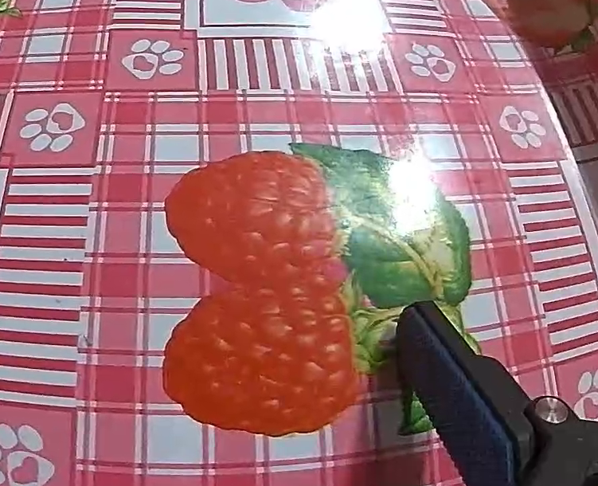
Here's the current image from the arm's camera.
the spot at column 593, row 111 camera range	15.9 cm.
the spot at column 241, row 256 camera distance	12.2 cm.
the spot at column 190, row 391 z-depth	10.7 cm.
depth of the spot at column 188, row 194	12.6 cm.
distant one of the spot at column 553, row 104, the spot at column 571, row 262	The spot at column 553, row 104.
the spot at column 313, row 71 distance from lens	15.2 cm.
